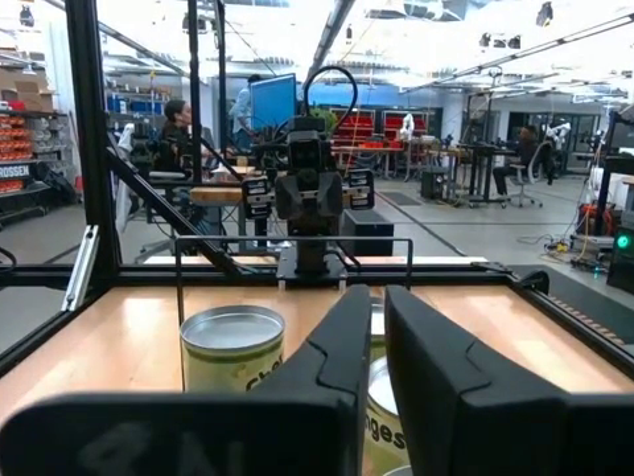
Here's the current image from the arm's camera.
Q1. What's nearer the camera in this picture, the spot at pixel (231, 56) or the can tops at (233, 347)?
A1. can tops at (233, 347)

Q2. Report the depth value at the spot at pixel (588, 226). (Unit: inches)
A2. 154.7

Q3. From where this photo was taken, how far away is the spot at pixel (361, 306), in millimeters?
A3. 94

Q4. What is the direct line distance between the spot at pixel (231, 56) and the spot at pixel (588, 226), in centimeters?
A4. 411.9

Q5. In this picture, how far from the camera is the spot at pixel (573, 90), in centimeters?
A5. 512.5

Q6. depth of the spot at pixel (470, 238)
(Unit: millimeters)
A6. 4076

